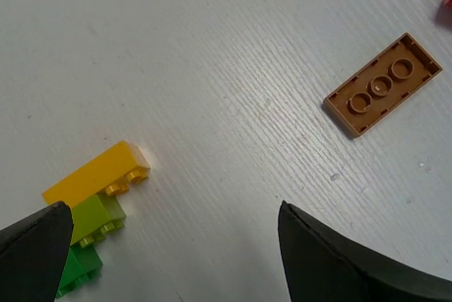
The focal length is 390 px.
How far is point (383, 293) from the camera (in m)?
0.07
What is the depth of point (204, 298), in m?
0.26
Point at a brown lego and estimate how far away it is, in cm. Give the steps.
Location: (403, 67)
Edges: (340, 119), (425, 50)
Span in the image = √((425 - 340)² + (119 - 50)²) = 109 px
True span ≈ 6.4 cm
Distance = focal length · true span / span in the image = 390 · 6.4 / 109 = 22.9 cm
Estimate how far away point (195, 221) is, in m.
0.26
